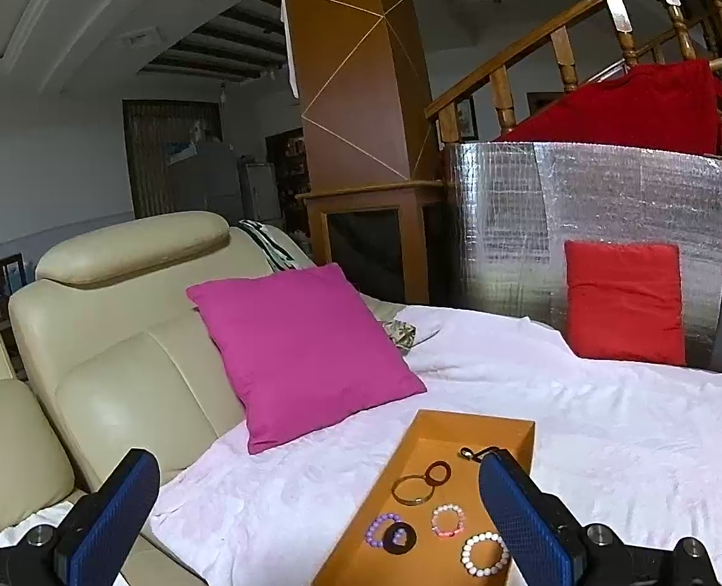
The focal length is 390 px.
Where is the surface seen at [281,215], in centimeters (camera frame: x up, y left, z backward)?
(108.2, 107.4, -523.9)

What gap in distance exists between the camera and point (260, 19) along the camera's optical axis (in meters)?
3.077

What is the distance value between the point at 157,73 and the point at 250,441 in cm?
470.1

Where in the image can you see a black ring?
(390, 533)

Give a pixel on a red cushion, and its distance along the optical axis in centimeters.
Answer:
(625,300), 96.2 centimeters

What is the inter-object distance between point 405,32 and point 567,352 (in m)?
1.156

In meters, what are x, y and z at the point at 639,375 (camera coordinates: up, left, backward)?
(-0.167, -0.671, -0.744)

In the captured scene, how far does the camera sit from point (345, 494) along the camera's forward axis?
52.9 cm

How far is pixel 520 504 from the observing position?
8.4cm

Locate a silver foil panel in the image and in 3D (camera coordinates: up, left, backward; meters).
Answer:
(590,205), at (0.301, -0.744, -1.086)

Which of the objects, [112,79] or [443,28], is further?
[443,28]

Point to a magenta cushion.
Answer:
(304, 351)

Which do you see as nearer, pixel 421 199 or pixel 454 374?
pixel 454 374

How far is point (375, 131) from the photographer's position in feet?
3.851

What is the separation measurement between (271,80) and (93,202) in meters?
2.878

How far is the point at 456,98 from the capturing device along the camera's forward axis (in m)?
1.254

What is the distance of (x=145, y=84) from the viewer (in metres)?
3.779

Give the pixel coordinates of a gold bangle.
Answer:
(412,489)

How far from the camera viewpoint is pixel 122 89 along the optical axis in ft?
11.690

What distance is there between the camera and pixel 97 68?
283.7 cm

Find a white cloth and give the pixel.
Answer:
(667, 446)

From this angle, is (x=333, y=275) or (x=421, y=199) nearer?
(x=333, y=275)

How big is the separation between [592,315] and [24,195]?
4.503 metres
